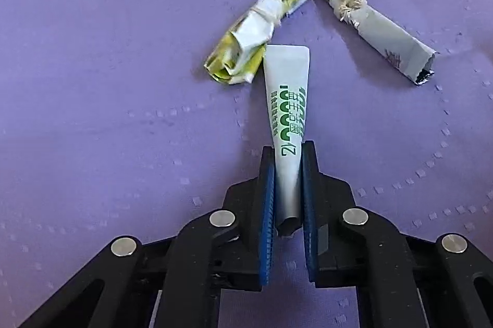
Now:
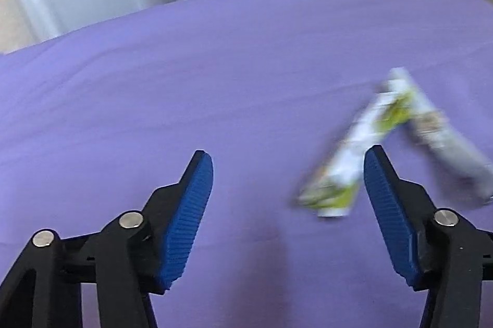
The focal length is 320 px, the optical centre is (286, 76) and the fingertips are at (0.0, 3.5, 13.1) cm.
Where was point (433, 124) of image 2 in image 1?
[351, 1]
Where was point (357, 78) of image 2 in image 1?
out of view
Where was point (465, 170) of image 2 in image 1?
[389, 47]
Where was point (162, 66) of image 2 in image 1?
out of view
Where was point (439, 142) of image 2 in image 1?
[359, 19]
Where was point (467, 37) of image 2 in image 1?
out of view
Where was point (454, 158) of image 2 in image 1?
[376, 34]
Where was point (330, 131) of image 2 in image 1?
[244, 4]
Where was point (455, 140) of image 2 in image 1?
[377, 18]
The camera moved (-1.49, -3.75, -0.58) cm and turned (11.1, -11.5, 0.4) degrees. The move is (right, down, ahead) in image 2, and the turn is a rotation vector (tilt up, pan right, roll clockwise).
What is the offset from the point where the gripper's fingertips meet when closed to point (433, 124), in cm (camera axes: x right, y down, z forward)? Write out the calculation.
Same point in image 1: (351, 1)
Lens distortion: too large to triangulate
Depth ≈ 17.5 cm
Right of the camera ≈ 8.7 cm
Down from the camera ≈ 2.8 cm
Offset = (right, down, depth) − fingertips = (8.7, 2.8, 17.5) − (0.0, 3.5, 13.1) = (8.7, -0.7, 4.4) cm
Between the fingers? no
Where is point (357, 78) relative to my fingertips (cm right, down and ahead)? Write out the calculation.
Same point in image 1: out of view, so can't triangulate
Depth ≈ 23.2 cm
Right of the camera = (x − centre x) × depth ÷ focal length = (357 − 286) × 23.2 ÷ 320 = 5.1 cm
Down from the camera = (y − centre y) × depth ÷ focal length = (78 − 76) × 23.2 ÷ 320 = 0.1 cm
Offset = (right, down, depth) − fingertips = (5.1, 0.1, 23.2) − (0.0, 3.5, 13.1) = (5.1, -3.4, 10.1) cm
Between the fingers? no
